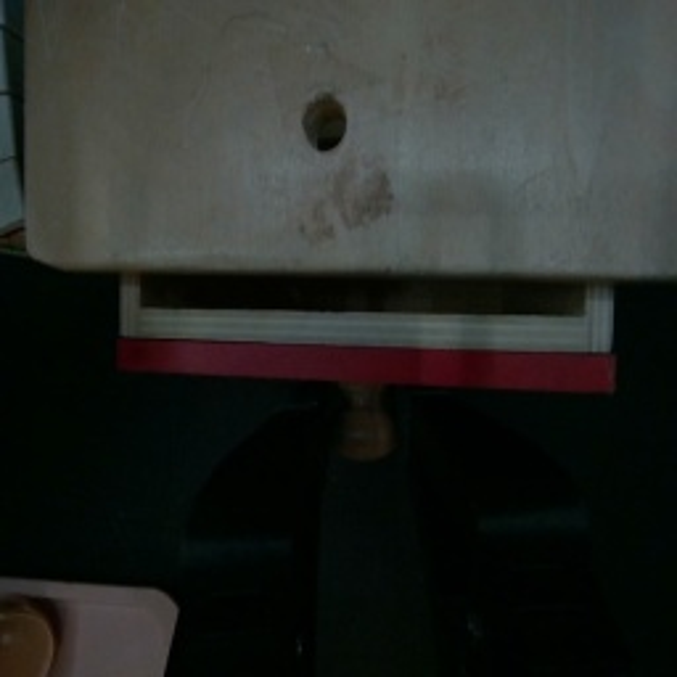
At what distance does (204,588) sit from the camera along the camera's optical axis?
0.230 feet

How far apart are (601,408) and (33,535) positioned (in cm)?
28.3

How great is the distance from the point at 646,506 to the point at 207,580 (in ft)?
0.568

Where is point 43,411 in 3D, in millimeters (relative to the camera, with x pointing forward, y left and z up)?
(220, 159, -30)

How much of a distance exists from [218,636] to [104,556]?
0.185 meters

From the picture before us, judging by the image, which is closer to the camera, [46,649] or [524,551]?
[524,551]

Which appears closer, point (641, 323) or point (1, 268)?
point (641, 323)

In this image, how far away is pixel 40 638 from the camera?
211 mm

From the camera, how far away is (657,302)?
0.529ft

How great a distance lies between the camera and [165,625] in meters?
0.203

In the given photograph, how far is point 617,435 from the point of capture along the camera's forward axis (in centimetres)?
16.5

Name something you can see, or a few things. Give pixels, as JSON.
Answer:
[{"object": "drawer", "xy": [331, 133]}]

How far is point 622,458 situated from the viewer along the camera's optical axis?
0.541ft

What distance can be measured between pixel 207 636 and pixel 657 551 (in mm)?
179

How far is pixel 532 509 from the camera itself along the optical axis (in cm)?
7.1

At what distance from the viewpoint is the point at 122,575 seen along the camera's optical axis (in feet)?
0.689

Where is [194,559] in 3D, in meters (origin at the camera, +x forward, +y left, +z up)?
(0.070, 0.025, -0.028)

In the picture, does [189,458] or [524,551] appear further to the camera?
[189,458]
